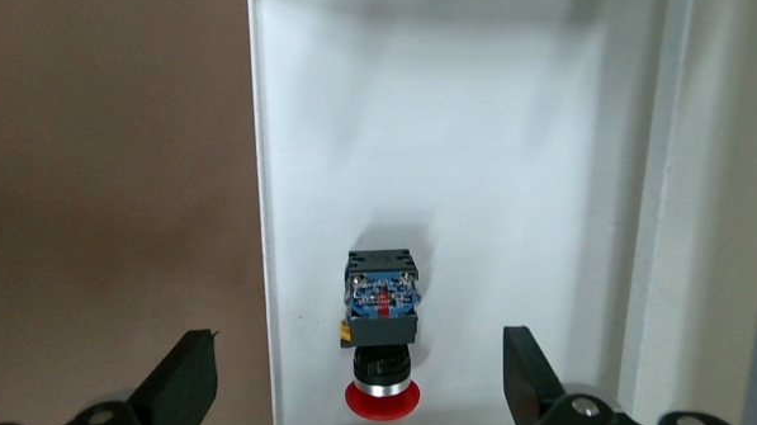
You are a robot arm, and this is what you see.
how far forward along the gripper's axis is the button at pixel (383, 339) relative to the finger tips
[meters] 0.073
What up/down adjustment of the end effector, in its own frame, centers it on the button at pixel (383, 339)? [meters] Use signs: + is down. 0.038
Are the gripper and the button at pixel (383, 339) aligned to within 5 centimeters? Yes
